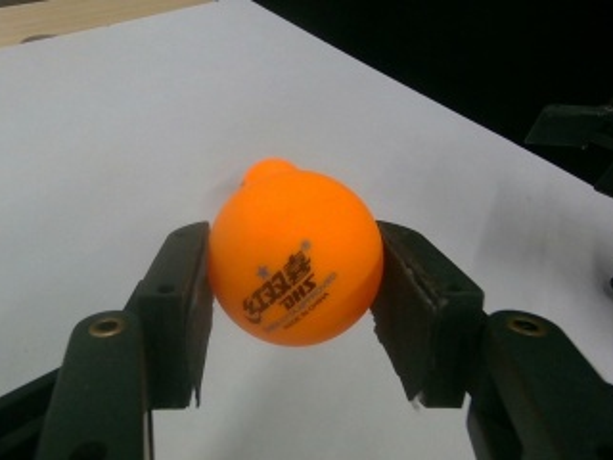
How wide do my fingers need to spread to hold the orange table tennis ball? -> It measures about 3.2 cm.
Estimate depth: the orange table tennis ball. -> That's 6.9 cm.
